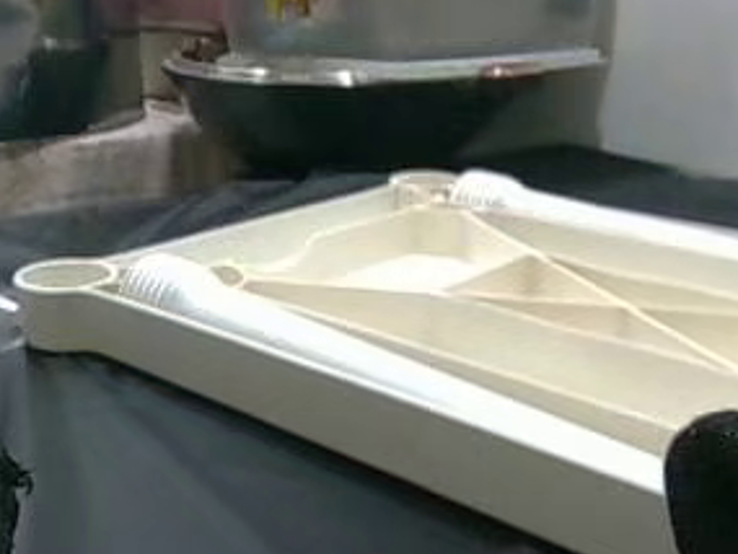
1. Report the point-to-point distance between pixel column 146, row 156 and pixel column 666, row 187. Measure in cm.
53.9 centimeters
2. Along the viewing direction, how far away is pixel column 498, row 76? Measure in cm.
92.4 centimeters
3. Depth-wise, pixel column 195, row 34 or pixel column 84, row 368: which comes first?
Pixel column 84, row 368
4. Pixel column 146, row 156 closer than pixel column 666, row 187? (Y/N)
N
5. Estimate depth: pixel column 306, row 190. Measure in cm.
82.1 centimeters
